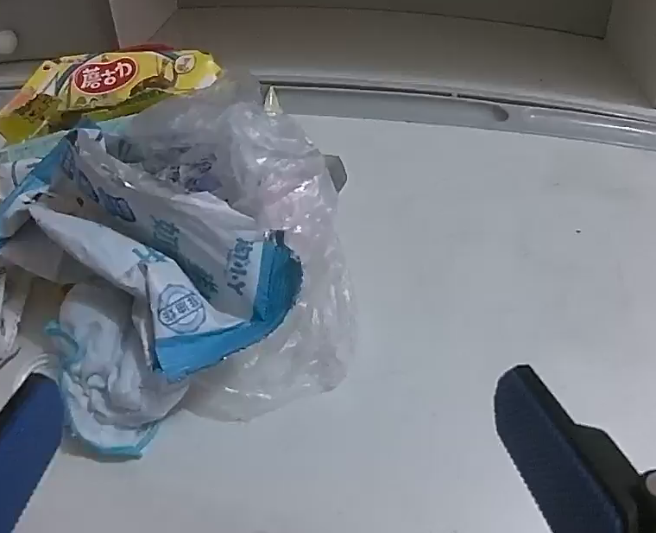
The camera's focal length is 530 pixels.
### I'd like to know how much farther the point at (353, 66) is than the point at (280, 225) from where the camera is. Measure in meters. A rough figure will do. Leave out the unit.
0.19

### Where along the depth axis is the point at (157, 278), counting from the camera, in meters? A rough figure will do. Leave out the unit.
0.19

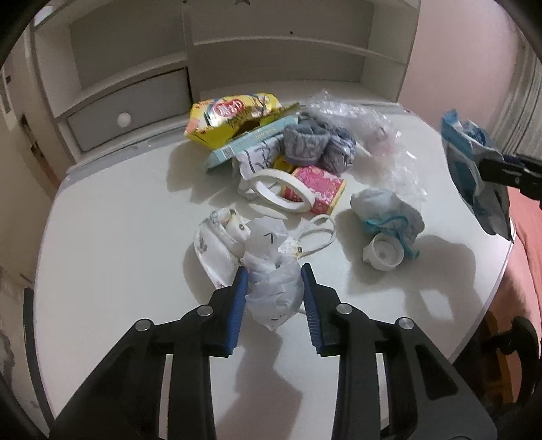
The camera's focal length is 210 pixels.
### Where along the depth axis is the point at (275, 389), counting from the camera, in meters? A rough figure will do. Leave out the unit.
0.10

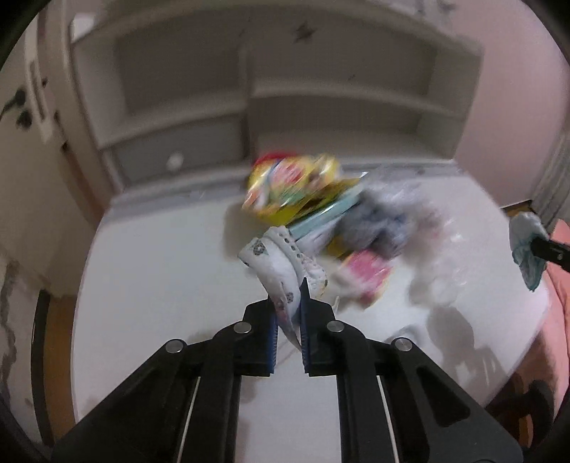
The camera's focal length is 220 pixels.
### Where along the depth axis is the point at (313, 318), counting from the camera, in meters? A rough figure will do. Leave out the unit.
0.08

